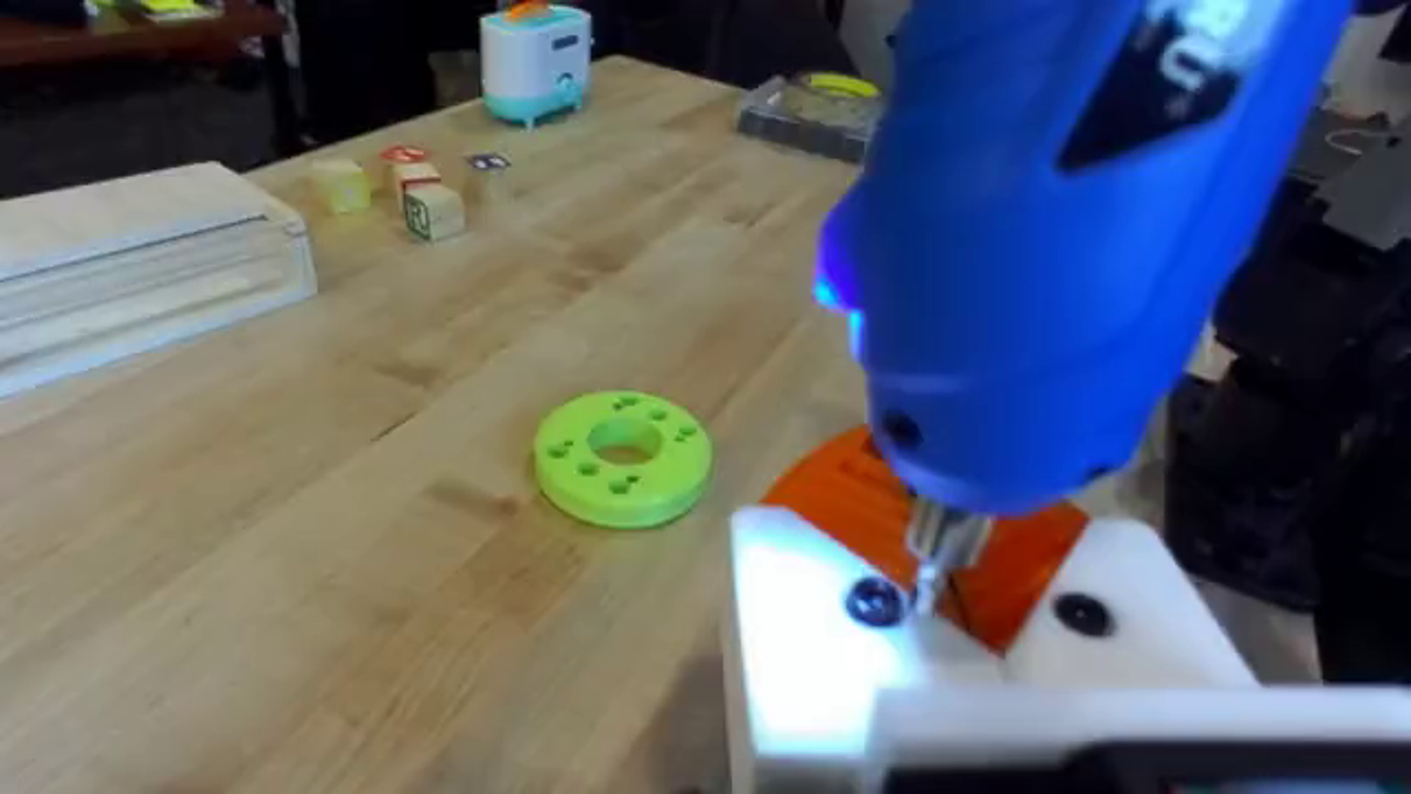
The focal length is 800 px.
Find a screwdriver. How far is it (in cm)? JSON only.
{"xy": [1037, 243], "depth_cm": 8.8}
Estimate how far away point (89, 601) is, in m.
0.32
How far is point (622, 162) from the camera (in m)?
0.76
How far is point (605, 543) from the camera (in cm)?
37.3
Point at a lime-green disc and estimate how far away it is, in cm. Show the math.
Location: (625, 459)
Opposite edges: (534, 459), (711, 459)
Span in pixels = 711 - 534 = 177 px
Physical span ~ 8.6 cm
Depth = focal length * physical span / span in pixels = 800 * 8.6 / 177 = 38.9 cm
